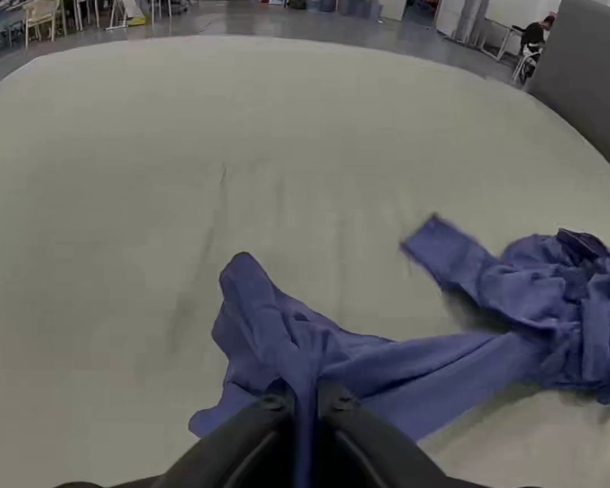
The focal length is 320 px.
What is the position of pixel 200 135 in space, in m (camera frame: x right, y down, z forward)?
(-0.146, -0.152, 0.414)

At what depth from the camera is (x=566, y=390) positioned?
0.204m

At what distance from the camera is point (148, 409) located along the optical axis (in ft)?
0.601

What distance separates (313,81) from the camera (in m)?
0.610

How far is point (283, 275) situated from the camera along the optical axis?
0.276m

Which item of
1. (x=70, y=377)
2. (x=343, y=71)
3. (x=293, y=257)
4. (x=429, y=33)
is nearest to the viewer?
(x=70, y=377)

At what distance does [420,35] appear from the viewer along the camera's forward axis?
4.828 metres

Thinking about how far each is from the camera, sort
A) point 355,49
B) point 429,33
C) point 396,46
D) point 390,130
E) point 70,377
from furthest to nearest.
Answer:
point 429,33 → point 396,46 → point 355,49 → point 390,130 → point 70,377

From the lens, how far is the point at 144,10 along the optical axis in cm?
315.2

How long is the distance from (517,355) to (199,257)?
0.934 ft

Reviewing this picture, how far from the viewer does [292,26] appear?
11.862 ft

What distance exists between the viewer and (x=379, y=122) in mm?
510

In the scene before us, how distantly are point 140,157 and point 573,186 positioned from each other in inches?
30.73

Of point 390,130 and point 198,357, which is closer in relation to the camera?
point 198,357

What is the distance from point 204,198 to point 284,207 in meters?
0.087

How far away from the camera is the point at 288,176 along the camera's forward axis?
1.215ft

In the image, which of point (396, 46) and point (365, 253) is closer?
point (365, 253)

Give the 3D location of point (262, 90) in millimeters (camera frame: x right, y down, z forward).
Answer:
(-80, -288, 548)

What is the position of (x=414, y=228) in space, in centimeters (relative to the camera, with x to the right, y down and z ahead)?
(12.1, -1.7, 33.7)

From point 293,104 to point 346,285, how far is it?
1.203ft

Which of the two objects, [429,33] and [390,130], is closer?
[390,130]

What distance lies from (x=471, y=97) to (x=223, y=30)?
3501 millimetres

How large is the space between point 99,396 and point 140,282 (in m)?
0.103
